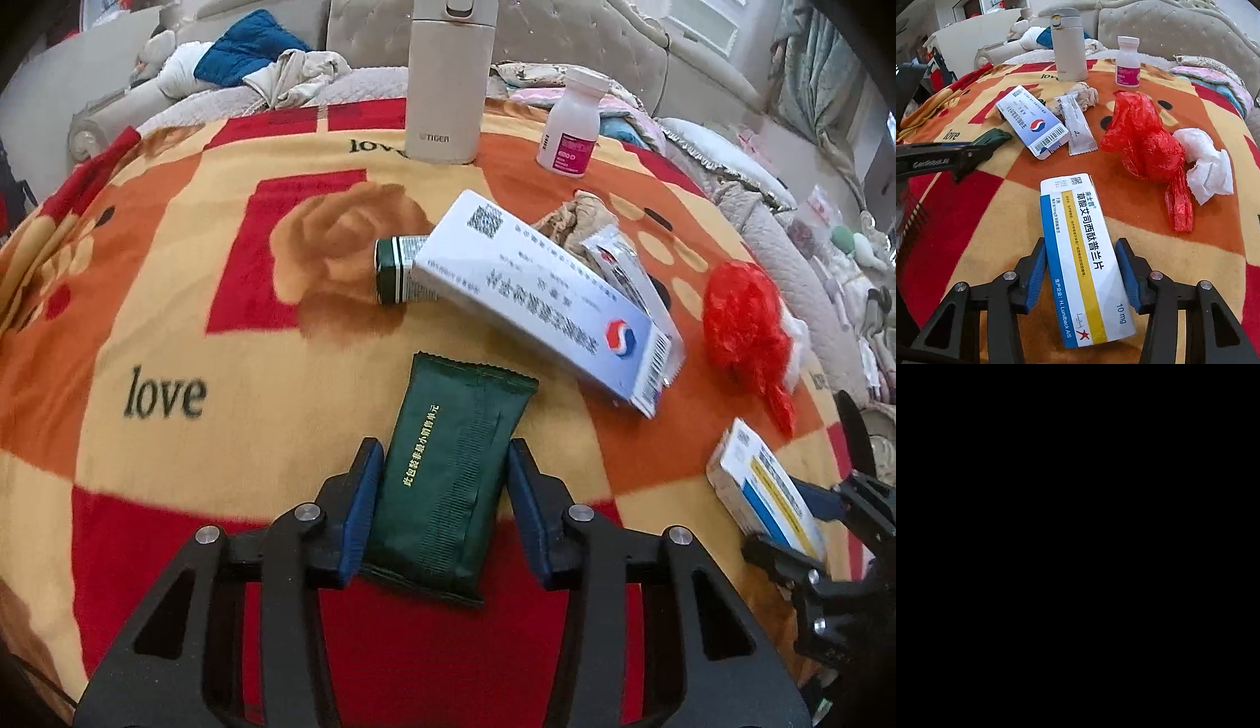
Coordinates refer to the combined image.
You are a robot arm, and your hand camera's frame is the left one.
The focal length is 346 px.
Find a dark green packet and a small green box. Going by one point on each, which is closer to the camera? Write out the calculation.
Dark green packet: pixel (449, 476), depth: about 10.9 cm
Small green box: pixel (398, 269), depth: about 14.6 cm
Compare the depths: 10.9 < 14.6
Closer to the camera: dark green packet
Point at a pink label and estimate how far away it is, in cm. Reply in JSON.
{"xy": [575, 135], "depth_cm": 23.5}
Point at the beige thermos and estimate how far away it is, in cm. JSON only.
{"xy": [451, 78], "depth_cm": 18.8}
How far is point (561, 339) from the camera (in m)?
0.13
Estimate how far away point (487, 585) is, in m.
0.10
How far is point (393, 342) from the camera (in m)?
0.15
